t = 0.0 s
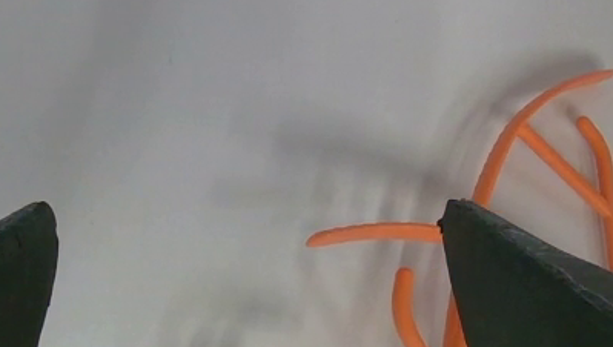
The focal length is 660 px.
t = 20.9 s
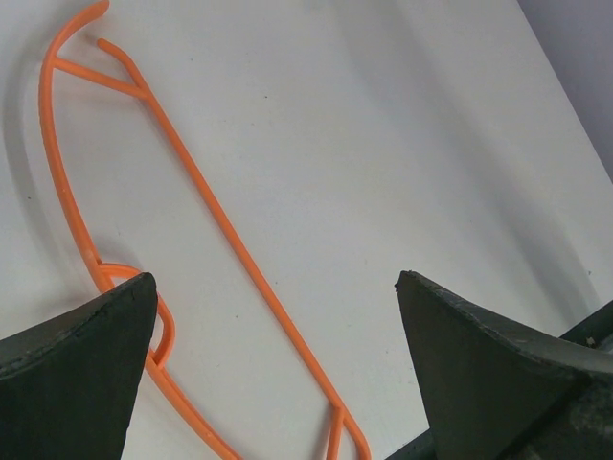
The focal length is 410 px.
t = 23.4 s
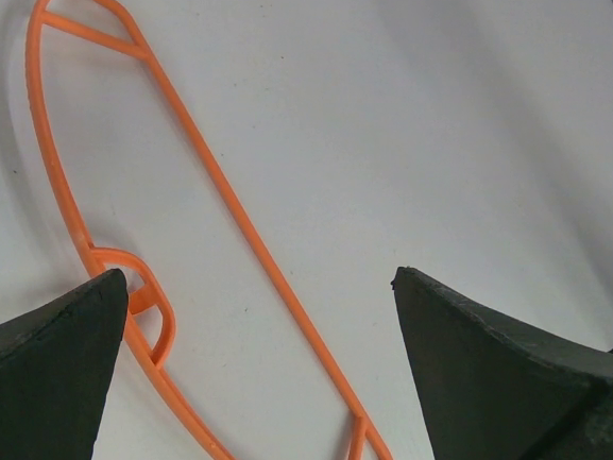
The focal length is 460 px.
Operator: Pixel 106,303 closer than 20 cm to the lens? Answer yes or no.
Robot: Yes
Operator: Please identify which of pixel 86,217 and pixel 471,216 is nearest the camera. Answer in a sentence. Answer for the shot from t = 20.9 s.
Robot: Between pixel 86,217 and pixel 471,216, the one that comes first in depth is pixel 86,217.
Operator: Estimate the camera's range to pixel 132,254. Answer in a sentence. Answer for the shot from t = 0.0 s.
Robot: Pixel 132,254 sits 25.8 cm from the camera.
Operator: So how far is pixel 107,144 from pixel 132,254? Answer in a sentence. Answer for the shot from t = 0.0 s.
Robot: A string stretched from pixel 107,144 to pixel 132,254 would measure 4.8 cm.
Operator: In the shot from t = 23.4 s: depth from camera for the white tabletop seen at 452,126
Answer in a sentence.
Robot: The distance from the camera to the white tabletop seen at 452,126 is 39.0 cm.
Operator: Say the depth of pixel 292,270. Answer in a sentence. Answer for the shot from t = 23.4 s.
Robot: The camera's distance to pixel 292,270 comes out to 27.4 cm.
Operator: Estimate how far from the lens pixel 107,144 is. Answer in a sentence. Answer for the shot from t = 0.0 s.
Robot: In camera coordinates, pixel 107,144 has a depth of 26.9 cm.
